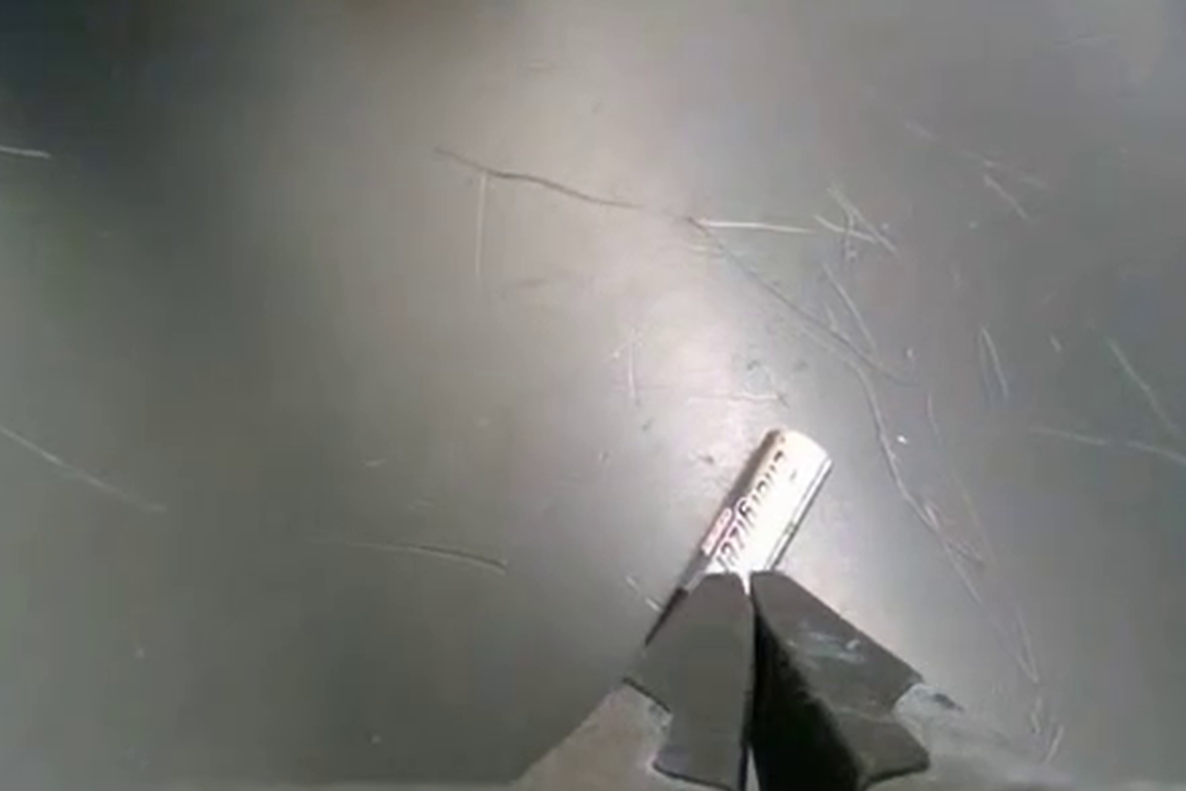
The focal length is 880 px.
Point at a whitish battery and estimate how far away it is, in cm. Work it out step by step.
Position in the image: (767, 499)
Edge pixels: (724, 503), (790, 541)
Apparent span = sqrt((790 - 724)^2 + (541 - 503)^2) = 76 px
Real span ≈ 1.4 cm
Depth = focal length * real span / apparent span = 880 * 1.4 / 76 = 16.2 cm
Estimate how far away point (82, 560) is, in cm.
16.4
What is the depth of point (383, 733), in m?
0.159
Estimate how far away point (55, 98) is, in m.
0.191
